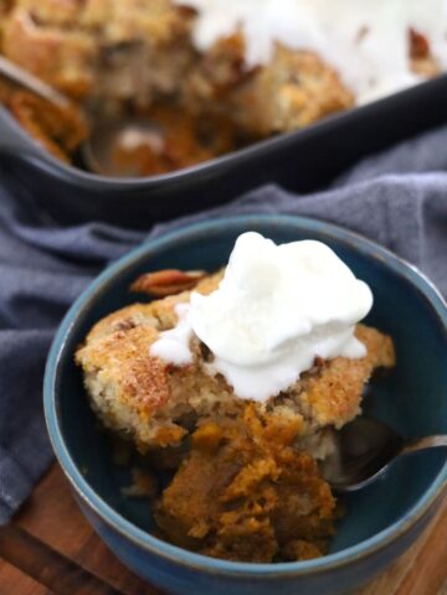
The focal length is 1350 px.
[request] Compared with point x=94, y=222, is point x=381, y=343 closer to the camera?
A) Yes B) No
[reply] A
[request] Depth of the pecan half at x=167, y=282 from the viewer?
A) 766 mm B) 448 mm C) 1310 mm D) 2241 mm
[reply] B
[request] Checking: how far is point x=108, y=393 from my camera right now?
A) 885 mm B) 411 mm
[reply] B
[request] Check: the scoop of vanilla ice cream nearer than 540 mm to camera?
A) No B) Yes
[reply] B
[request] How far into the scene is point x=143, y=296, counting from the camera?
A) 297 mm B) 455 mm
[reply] B
